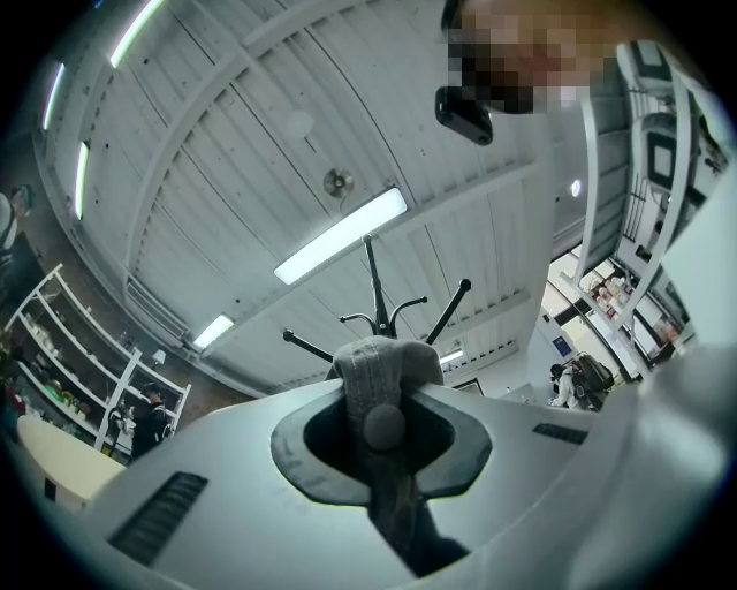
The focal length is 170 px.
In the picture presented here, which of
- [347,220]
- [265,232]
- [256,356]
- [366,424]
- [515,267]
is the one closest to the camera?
[366,424]

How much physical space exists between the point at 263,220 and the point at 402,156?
1.083 metres

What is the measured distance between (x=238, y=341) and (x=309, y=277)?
163.3cm

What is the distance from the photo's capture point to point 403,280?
1.528 meters

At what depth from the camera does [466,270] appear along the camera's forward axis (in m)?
1.499

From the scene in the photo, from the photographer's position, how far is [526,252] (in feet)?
4.580

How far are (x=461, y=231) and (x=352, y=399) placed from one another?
151.7 centimetres

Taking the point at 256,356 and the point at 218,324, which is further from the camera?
the point at 256,356

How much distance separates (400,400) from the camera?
0.088 metres

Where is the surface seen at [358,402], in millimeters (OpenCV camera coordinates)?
(-7, 56, 83)

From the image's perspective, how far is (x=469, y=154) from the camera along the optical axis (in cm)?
90.8

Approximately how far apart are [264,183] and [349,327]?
1539 millimetres

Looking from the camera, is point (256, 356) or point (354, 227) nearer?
point (354, 227)

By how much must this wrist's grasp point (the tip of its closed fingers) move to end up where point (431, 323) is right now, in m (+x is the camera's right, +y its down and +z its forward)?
(0.691, 0.246, 1.818)

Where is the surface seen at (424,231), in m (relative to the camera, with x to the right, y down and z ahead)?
(0.412, -0.517, 1.251)

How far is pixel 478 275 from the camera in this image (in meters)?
1.548

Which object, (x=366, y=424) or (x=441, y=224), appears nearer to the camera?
(x=366, y=424)

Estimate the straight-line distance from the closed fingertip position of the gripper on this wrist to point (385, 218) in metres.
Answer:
0.959

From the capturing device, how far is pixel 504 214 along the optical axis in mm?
1170

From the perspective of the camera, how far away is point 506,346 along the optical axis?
2.399m

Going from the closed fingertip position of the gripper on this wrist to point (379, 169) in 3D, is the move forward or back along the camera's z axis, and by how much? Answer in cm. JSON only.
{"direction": "forward", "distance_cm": 87.9}

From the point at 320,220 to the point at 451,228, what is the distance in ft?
3.336

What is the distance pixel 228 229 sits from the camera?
3.562ft

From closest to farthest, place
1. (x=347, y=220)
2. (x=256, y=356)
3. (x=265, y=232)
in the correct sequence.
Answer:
1. (x=347, y=220)
2. (x=265, y=232)
3. (x=256, y=356)

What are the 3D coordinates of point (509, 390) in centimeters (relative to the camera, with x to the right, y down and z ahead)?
(210.2, 140.7, 201.0)

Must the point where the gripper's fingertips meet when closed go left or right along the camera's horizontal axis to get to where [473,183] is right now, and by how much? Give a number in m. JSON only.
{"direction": "right", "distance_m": 0.699}

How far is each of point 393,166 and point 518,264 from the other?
1.592 metres
